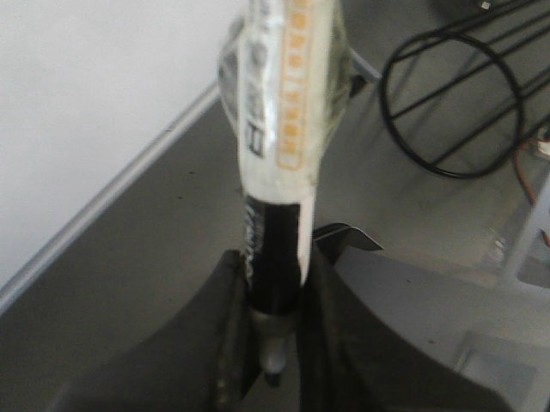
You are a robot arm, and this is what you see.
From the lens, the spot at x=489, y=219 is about 1.206 m away.
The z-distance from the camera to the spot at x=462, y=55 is 1.317 m.
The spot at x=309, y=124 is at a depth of 0.085 m.
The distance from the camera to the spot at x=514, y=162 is 1.269 m.
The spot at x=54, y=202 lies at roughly 0.336 m from the camera.
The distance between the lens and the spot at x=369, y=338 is 0.077 m.
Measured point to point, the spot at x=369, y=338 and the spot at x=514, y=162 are 1.384 m apart.
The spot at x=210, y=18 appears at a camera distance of 0.341 m.
